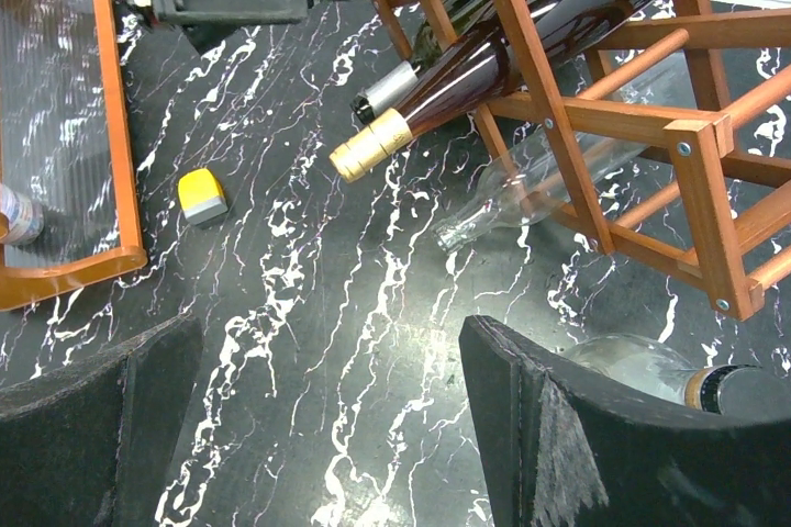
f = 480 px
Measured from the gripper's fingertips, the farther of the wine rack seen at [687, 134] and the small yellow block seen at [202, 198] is the small yellow block.
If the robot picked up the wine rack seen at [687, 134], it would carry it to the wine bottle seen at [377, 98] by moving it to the left in the frame.
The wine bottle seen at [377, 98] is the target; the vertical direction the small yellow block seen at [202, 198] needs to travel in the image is up.
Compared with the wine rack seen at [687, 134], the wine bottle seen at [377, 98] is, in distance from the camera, farther.
